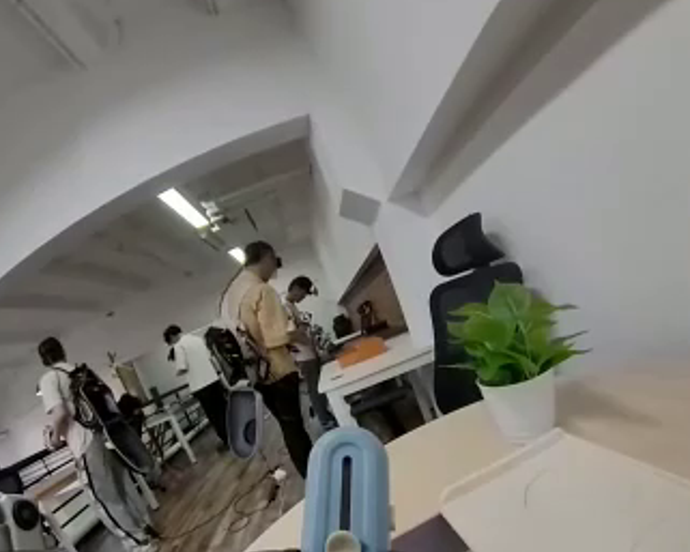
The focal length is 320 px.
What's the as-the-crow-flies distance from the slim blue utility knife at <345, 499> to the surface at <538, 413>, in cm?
My estimate is 38.6 centimetres.
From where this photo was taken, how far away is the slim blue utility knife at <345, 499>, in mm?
It's 91 millimetres away.
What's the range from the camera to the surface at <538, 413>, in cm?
It's about 36.1 centimetres away.
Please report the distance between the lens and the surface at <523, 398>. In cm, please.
Maybe 35.9 centimetres.
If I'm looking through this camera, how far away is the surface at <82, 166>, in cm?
Roughly 170.3 centimetres.
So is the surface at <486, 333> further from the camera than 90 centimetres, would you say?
No.
